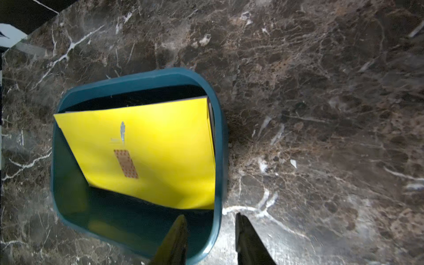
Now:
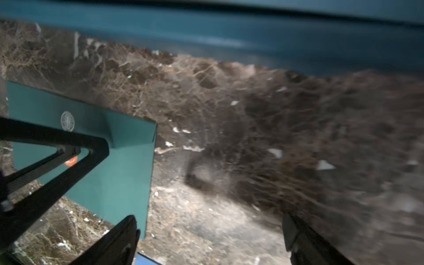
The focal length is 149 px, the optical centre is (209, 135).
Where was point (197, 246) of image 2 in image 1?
out of view
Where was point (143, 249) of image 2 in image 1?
out of view
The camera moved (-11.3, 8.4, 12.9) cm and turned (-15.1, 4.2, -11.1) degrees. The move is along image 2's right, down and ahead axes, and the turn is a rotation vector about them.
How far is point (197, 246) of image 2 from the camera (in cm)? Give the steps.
Same point in image 1: out of view, so can't triangulate
Estimated depth ≈ 12.7 cm
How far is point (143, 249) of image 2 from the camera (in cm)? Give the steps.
Same point in image 1: out of view, so can't triangulate
Estimated depth ≈ 14.9 cm
